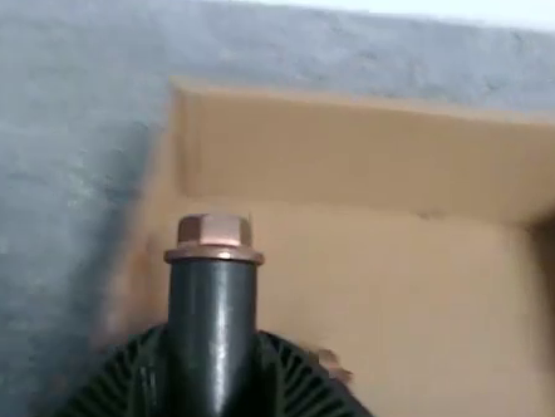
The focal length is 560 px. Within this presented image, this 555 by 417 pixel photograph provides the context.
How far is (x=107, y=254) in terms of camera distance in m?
0.201

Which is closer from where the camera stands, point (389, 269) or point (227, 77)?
point (389, 269)

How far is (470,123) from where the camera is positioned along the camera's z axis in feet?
0.597

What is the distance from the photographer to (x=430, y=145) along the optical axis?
18.9cm

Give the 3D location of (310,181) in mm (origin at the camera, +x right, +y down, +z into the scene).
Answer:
(12, -10, 205)

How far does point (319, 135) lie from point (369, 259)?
0.051 metres

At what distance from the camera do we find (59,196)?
0.216 meters

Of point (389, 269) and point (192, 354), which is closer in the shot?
point (192, 354)

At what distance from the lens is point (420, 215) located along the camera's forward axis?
0.712 feet

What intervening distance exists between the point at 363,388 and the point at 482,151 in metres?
0.086

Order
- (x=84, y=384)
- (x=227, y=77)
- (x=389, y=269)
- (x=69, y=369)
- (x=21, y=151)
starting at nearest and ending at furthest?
(x=84, y=384), (x=69, y=369), (x=389, y=269), (x=21, y=151), (x=227, y=77)

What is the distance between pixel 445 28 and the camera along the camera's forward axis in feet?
1.003

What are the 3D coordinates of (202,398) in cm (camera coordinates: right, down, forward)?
(-1.4, 3.7, 10.7)

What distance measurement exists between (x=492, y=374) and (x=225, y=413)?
108mm

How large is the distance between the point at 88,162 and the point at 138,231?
0.093 m

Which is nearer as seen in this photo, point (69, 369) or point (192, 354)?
point (192, 354)

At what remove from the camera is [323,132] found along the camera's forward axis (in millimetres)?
187

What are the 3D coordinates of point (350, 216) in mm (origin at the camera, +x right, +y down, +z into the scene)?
(28, 3, 218)

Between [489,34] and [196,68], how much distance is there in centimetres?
15.4

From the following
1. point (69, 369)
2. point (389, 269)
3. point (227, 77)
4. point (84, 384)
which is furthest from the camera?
point (227, 77)

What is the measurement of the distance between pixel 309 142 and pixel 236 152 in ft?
0.082

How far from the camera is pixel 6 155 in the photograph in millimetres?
228

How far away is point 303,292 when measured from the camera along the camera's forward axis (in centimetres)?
19.5
